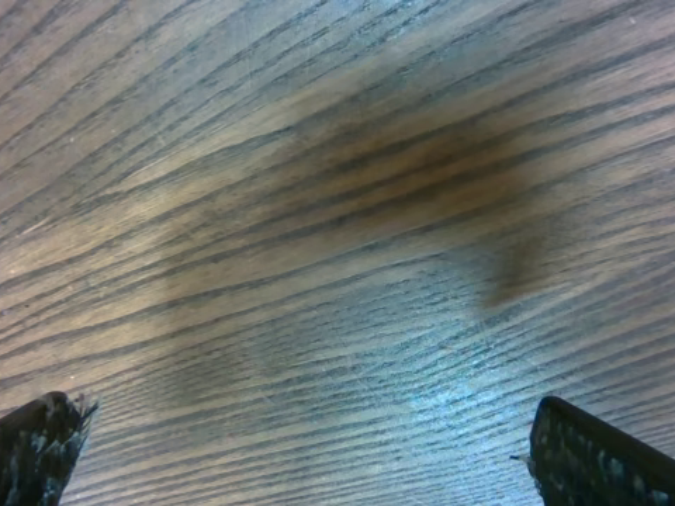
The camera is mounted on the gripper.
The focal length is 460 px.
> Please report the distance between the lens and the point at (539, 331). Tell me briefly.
Maybe 123 millimeters.
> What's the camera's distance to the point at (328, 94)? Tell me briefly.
110 millimeters.
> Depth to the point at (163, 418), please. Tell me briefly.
Depth: 147 millimeters.
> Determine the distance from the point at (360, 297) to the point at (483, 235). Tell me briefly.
It's about 36 millimeters.
